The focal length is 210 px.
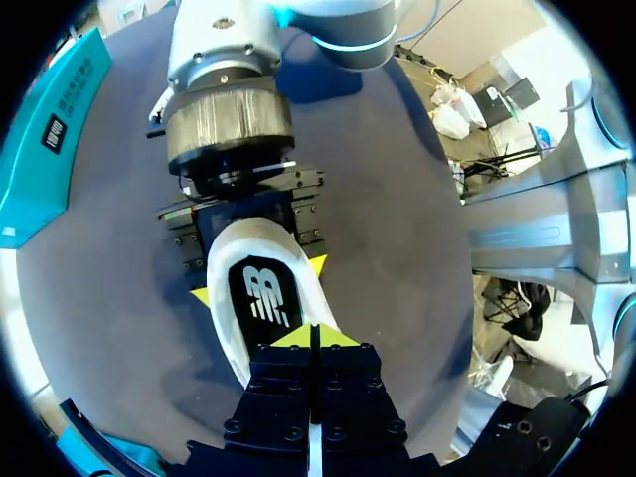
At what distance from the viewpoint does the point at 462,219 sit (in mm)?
308

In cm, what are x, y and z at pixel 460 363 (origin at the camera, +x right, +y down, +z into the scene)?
(28.8, 24.0, 29.5)

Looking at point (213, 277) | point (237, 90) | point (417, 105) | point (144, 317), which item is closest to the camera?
point (237, 90)

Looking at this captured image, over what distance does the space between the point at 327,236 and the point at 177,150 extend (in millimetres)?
185

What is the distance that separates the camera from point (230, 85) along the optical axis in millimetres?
90

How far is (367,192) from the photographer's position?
0.838 feet

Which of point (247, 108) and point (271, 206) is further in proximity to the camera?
point (271, 206)

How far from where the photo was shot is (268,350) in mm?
84

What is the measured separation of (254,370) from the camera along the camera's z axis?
2.86 inches

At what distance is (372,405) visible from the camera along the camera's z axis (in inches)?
2.11

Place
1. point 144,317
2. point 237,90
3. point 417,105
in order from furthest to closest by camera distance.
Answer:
point 417,105
point 144,317
point 237,90

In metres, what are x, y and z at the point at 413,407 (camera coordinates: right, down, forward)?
(0.175, 0.297, 0.260)

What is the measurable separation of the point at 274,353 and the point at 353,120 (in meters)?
0.29

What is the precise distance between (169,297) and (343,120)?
1.023ft

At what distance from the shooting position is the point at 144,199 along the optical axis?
0.18 m

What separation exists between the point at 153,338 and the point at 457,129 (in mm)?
2101

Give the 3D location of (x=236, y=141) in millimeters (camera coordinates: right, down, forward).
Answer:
(-32, -40, 73)

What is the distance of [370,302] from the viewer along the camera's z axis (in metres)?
0.25

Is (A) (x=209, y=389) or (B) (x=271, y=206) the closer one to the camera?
(B) (x=271, y=206)

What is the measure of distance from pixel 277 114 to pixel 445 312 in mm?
349

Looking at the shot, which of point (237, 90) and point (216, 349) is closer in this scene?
point (237, 90)

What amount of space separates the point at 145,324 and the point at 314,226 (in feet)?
0.73

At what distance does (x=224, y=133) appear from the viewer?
2.76 inches
